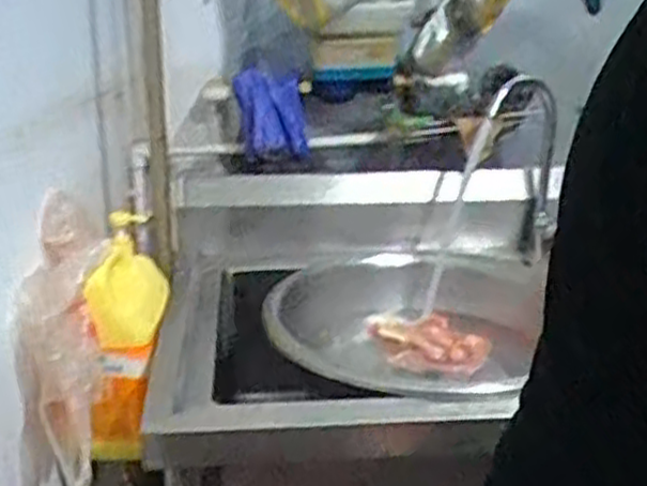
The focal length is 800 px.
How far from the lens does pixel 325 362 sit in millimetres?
1145

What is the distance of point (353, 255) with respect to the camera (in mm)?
1279

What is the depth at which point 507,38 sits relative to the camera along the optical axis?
1300 mm

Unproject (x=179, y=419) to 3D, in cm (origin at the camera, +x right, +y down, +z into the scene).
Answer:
(-15.1, 18.4, 83.7)

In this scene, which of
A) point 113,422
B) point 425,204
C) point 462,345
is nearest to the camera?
point 113,422

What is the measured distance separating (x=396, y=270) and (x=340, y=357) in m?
0.204

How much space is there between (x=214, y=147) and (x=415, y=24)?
42.1 cm

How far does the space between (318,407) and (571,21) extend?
826 mm

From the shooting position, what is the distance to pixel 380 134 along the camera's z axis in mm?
1392

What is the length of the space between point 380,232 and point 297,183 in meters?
0.158

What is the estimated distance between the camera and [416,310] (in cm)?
123.7

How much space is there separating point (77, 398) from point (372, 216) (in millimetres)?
585

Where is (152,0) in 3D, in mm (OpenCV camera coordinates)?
(-259, -367, 1209)

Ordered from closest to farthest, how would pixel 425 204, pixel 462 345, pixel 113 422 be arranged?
pixel 113 422 → pixel 462 345 → pixel 425 204

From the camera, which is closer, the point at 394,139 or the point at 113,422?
the point at 113,422

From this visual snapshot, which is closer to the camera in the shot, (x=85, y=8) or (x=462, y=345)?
(x=462, y=345)

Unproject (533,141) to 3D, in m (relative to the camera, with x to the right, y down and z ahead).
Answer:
(0.340, -0.164, 1.323)

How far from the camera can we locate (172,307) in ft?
3.651

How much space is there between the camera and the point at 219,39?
147.0cm

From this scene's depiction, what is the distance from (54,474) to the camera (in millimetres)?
1002

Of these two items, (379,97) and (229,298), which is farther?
(379,97)

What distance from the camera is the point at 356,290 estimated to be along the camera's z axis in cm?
125.5

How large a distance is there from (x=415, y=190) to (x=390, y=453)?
56.0 cm
